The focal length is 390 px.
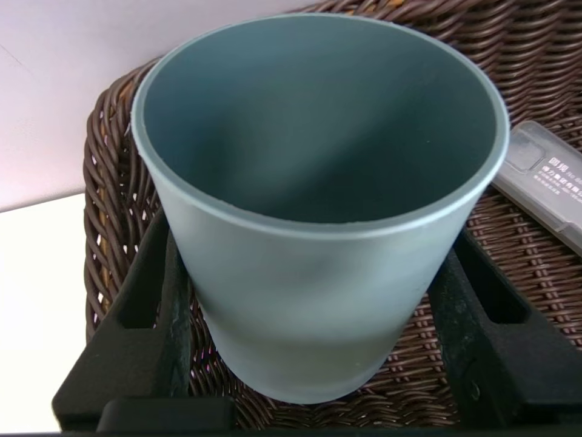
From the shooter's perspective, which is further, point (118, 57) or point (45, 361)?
point (45, 361)

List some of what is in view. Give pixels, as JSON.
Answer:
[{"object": "cup", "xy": [312, 267]}]

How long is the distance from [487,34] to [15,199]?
313 mm

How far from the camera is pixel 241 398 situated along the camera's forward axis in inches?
7.61

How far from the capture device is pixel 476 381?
0.084 meters

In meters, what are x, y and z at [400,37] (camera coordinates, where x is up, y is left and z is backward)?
(0.045, -0.027, -0.097)

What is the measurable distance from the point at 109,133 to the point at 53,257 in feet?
0.527

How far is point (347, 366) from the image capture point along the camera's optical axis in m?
0.102

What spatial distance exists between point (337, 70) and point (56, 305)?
0.831 ft

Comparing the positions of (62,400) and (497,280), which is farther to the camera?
(497,280)

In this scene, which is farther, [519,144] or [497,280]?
[519,144]

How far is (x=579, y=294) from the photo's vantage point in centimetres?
19.8

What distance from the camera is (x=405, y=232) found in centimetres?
6.1

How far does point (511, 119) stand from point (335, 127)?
145 mm

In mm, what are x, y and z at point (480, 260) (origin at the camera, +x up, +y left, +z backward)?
(-10, -47, -100)

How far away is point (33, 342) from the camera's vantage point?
0.258 meters

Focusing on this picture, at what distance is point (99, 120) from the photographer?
0.160 m

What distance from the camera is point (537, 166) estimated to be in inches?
7.96
